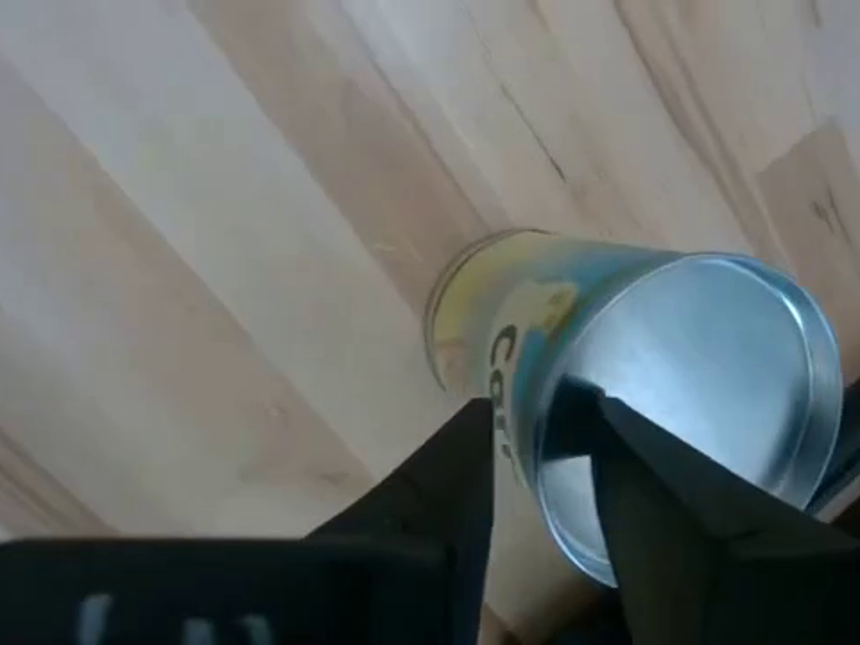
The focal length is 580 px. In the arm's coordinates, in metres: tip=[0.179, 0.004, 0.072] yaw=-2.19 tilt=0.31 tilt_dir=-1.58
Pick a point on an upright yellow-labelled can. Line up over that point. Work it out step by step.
Upright yellow-labelled can: pixel (500, 323)
Where the gripper would land: (549, 426)
Gap right in the image: about -0.004 m
Gap up in the image: about 0.017 m
Image right, in the arm's axes = (cos(yaw), sin(yaw)) = (cos(-2.19), sin(-2.19)) = (-0.580, -0.814)
Image up, in the arm's axes = (-sin(yaw), cos(yaw)) = (0.814, -0.580)
Move = gap right * image right + gap up * image up = -0.004 * (-0.580, -0.814) + 0.017 * (0.814, -0.580) = (0.016, -0.007) m
New position = tip + move = (0.179, 0.004) + (0.016, -0.007) = (0.195, -0.003) m
Distance to move = sqrt(0.016^2 + (-0.007)^2) = 0.017 m
Already lined up (within 0.02 m)? 0.017 < 0.02, so yes
